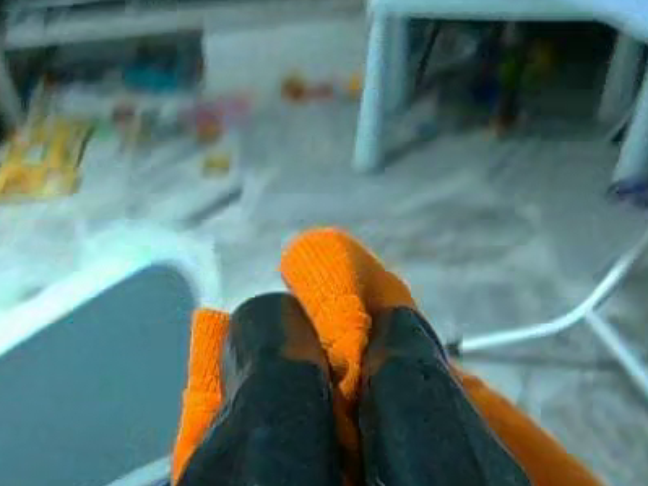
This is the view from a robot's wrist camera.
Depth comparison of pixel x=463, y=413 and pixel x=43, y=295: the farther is pixel x=43, y=295.
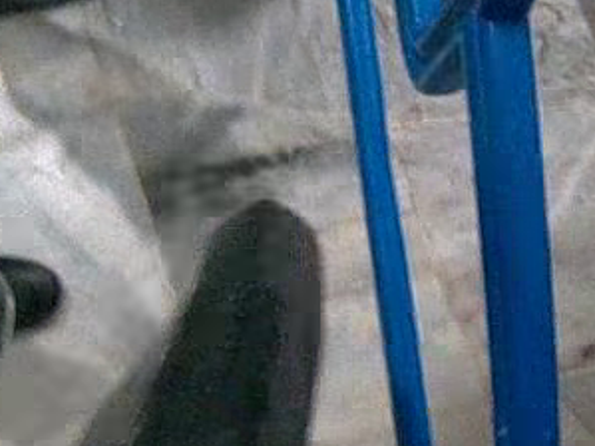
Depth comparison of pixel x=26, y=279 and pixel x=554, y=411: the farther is pixel x=26, y=279.
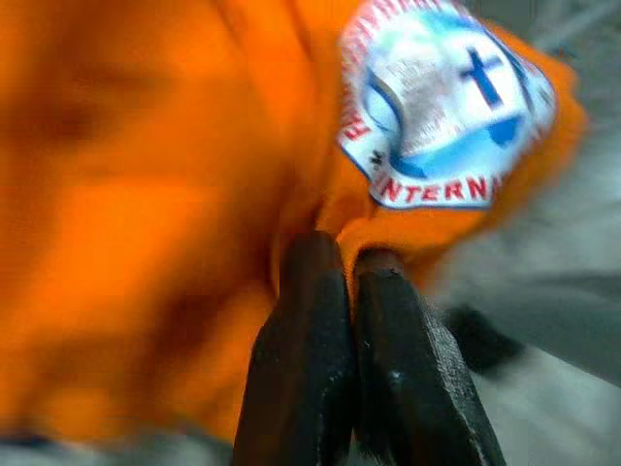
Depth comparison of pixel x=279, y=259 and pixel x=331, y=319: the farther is pixel x=279, y=259.
